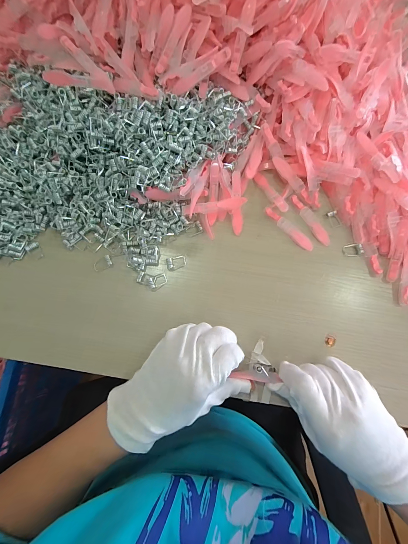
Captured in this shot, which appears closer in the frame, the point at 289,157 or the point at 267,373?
the point at 267,373

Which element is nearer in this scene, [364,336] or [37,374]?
[364,336]

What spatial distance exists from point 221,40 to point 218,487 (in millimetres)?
490

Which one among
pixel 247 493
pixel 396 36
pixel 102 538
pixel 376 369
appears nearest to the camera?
pixel 102 538

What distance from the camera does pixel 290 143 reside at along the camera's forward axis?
12.11 inches

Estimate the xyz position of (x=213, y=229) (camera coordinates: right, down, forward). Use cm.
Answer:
(1.2, -5.5, 30.8)

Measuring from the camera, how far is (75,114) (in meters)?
0.292

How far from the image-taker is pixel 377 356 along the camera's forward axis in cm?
27.0

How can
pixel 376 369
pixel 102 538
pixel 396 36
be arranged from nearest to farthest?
1. pixel 102 538
2. pixel 376 369
3. pixel 396 36

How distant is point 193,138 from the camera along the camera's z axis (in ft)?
0.992

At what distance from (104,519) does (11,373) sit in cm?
52.0

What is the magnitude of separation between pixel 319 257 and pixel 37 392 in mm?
800

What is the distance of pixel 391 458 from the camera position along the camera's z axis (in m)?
0.198

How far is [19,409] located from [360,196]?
865mm

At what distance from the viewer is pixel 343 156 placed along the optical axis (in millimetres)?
298

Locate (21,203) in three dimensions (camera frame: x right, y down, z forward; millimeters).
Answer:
(-232, -88, 306)

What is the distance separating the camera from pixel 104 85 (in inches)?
11.42

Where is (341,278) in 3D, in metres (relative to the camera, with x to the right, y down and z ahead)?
(0.167, 0.007, 0.288)

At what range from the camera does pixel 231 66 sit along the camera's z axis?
295 mm

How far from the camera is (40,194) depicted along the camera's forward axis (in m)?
0.307

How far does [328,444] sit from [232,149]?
1.054 feet

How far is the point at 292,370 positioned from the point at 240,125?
305 mm

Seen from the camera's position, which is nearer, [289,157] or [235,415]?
[289,157]
